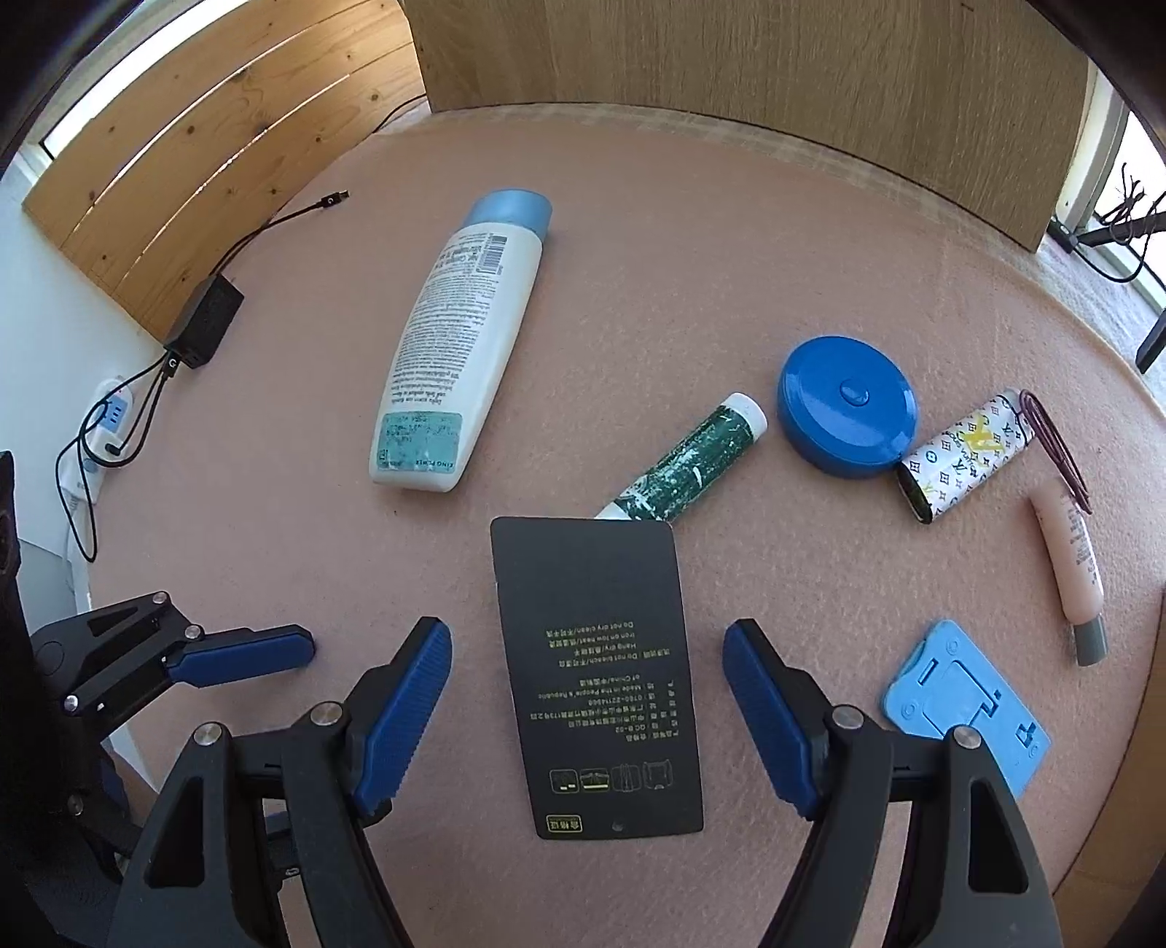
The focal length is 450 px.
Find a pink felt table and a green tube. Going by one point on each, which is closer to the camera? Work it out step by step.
Pink felt table: pixel (656, 255), depth ≈ 17.4 cm
Green tube: pixel (693, 455), depth ≈ 12.4 cm
Comparison: 12.4 < 17.4
Answer: green tube
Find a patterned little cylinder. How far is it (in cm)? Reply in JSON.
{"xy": [961, 455], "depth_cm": 11.0}
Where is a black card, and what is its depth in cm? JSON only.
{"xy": [598, 670], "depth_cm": 11.5}
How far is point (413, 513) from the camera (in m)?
0.15
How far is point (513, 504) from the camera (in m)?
0.15
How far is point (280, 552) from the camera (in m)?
0.16
